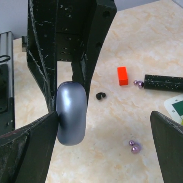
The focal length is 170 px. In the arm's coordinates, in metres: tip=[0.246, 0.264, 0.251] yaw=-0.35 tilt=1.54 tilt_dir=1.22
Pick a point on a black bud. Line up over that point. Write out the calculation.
Black bud: at (99, 96)
Spot straight below the gripper: (112, 175)
Offset right in the picture ≈ -0.032 m
Offset up in the picture ≈ 0.193 m
Picture right, in the arm's axes = (cos(yaw), sin(yaw)) = (cos(-0.35), sin(-0.35)) = (0.939, -0.343)
Picture up, in the arm's axes = (-sin(yaw), cos(yaw)) = (0.343, 0.939)
Move = offset right × picture right + offset up × picture up = -0.032 × (0.939, -0.343) + 0.193 × (0.343, 0.939) = (0.036, 0.192) m
Target = tip + move = (0.246, 0.264) + (0.036, 0.192) = (0.282, 0.456) m
Distance to move = √(0.036² + 0.192²) = 0.195 m
Lined up to begin with (within 0.02 m)? 0.195 ≥ 0.02, so no
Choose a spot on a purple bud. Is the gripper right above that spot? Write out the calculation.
Purple bud: at (134, 146)
Spot straight below the gripper: (112, 175)
Offset right in the picture ≈ 0.049 m
Offset up in the picture ≈ 0.053 m
Picture right, in the arm's axes = (cos(yaw), sin(yaw)) = (cos(-0.35), sin(-0.35)) = (0.939, -0.343)
Picture up, in the arm's axes = (-sin(yaw), cos(yaw)) = (0.343, 0.939)
Move = offset right × picture right + offset up × picture up = 0.049 × (0.939, -0.343) + 0.053 × (0.343, 0.939) = (0.064, 0.033) m
Target = tip + move = (0.246, 0.264) + (0.064, 0.033) = (0.310, 0.297) m
Distance to move = √(0.064² + 0.033²) = 0.072 m
Lined up (within 0.02 m)? 0.072 ≥ 0.02, so no
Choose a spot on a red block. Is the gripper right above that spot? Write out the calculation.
Red block: at (122, 75)
Spot straight below the gripper: (112, 175)
Offset right in the picture ≈ 0.034 m
Offset up in the picture ≈ 0.246 m
Picture right, in the arm's axes = (cos(yaw), sin(yaw)) = (cos(-0.35), sin(-0.35)) = (0.939, -0.343)
Picture up, in the arm's axes = (-sin(yaw), cos(yaw)) = (0.343, 0.939)
Move = offset right × picture right + offset up × picture up = 0.034 × (0.939, -0.343) + 0.246 × (0.343, 0.939) = (0.116, 0.219) m
Target = tip + move = (0.246, 0.264) + (0.116, 0.219) = (0.362, 0.483) m
Distance to move = √(0.116² + 0.219²) = 0.248 m
Lined up (within 0.02 m)? 0.248 ≥ 0.02, so no
